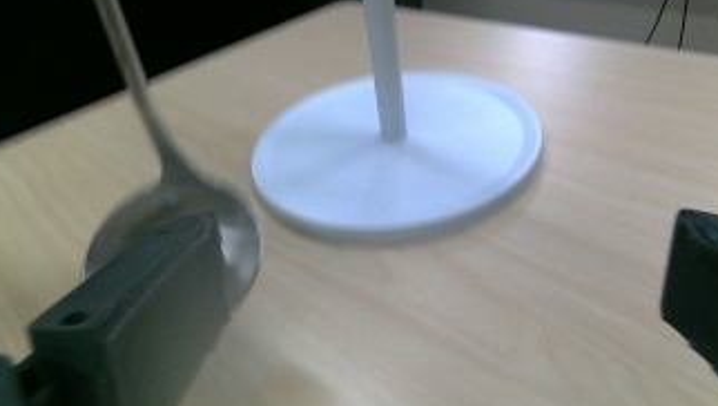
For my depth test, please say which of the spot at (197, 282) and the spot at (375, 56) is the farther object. spot at (375, 56)
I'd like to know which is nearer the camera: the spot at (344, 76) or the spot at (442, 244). spot at (442, 244)
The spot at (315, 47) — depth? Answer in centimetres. 55.7
